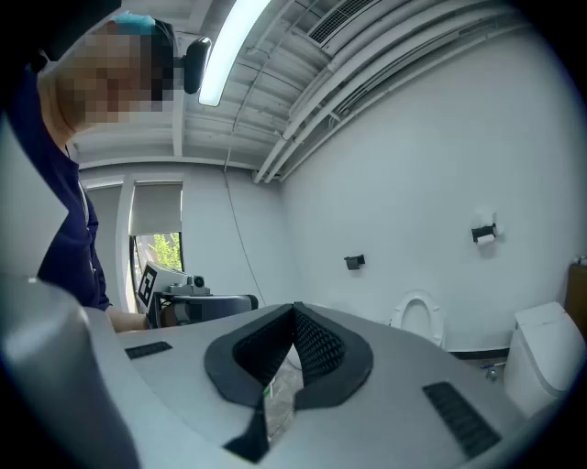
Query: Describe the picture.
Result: A fisheye view from a gripper shows a white-walled restroom with toilet fixtures, a window, exposed ceiling pipes and a person with a blurred face on the left.
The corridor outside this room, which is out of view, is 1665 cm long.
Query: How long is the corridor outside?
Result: The corridor outside is 1665 cm long.
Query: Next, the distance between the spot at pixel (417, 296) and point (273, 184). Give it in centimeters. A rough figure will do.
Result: 238
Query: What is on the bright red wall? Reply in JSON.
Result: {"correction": "the wall is white, not red", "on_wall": "two dark holders, one with a white paper roll"}
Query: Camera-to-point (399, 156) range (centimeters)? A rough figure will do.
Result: 92
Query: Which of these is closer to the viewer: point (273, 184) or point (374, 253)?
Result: point (374, 253)
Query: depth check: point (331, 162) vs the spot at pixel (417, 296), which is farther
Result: point (331, 162)
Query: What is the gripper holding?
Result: The gripper doesn't appear to be holding anything.
